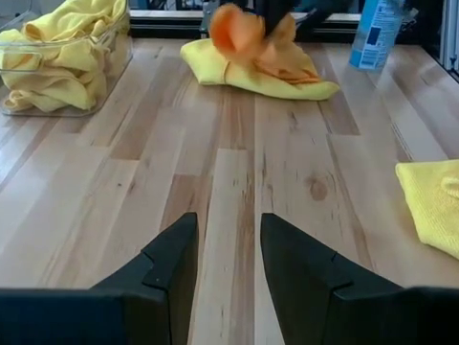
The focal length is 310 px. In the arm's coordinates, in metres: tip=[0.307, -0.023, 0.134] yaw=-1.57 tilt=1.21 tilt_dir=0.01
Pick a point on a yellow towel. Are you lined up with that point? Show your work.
Yellow towel: at (265, 79)
Going straight down, the gripper lands: below the image
Gap right in the image: about 0.070 m
Gap up in the image: about 0.352 m
Image right, in the arm's axes = (cos(yaw), sin(yaw)) = (cos(-1.57), sin(-1.57)) = (0.001, -1.000)
Image up, in the arm's axes = (-sin(yaw), cos(yaw)) = (1.000, 0.001)
Move = gap right * image right + gap up * image up = 0.070 * (0.001, -1.000) + 0.352 * (1.000, 0.001) = (0.352, -0.070) m
Target = tip + move = (0.307, -0.023) + (0.352, -0.070) = (0.659, -0.093) m
Length of the move = sqrt(0.352^2 + (-0.070)^2) = 0.359 m
Lined up (within 0.02 m)? 0.359 >= 0.02, so no
